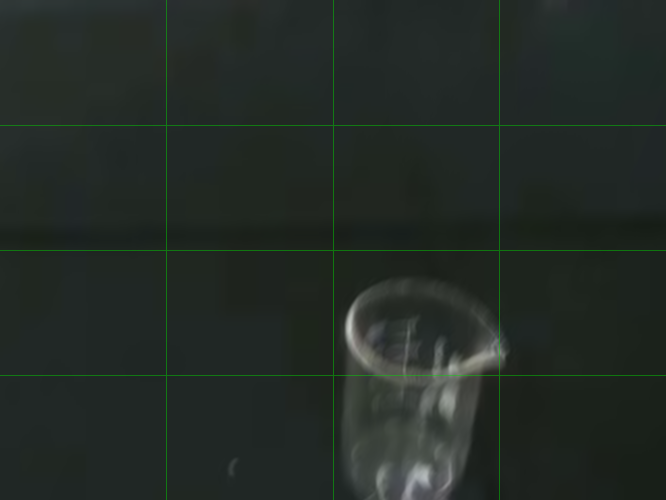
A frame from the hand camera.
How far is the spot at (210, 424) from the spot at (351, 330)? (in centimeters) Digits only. 11.8
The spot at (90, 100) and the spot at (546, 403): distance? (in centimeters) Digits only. 40.7
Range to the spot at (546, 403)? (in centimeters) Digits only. 70.9
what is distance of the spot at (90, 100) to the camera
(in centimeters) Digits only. 91.5
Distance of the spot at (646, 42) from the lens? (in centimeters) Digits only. 102.1
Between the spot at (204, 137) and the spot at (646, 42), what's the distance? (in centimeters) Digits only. 36.7
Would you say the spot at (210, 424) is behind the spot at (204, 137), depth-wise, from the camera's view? no
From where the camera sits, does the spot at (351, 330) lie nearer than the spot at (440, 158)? yes
